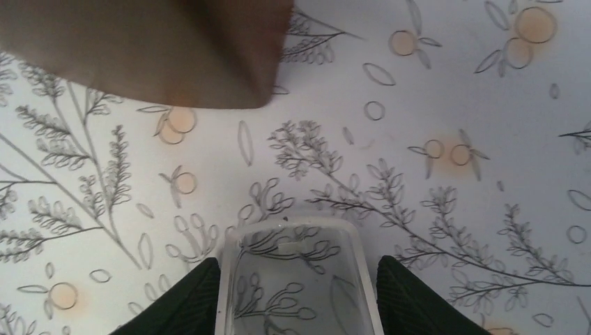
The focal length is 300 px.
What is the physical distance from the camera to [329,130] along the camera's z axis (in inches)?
3.73

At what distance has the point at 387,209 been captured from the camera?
9.7cm

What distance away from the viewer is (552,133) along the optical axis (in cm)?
9.6

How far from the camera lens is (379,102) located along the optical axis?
0.310ft

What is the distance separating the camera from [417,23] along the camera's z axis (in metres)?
0.093

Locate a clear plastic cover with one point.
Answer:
(293,259)

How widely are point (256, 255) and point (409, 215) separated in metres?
0.051

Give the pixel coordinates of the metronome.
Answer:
[153,49]

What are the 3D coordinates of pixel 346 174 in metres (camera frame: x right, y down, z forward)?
(0.016, 0.001, 0.096)

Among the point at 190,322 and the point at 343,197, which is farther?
the point at 343,197

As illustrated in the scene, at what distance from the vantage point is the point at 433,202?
97 millimetres

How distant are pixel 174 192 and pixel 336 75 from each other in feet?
0.208

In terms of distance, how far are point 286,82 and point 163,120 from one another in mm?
40

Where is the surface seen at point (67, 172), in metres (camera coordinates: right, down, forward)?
(-0.073, 0.001, 0.094)

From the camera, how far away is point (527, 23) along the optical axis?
94 millimetres

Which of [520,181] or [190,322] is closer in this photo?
[190,322]

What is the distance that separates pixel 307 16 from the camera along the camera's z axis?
0.093m

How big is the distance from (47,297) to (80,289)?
0.011m
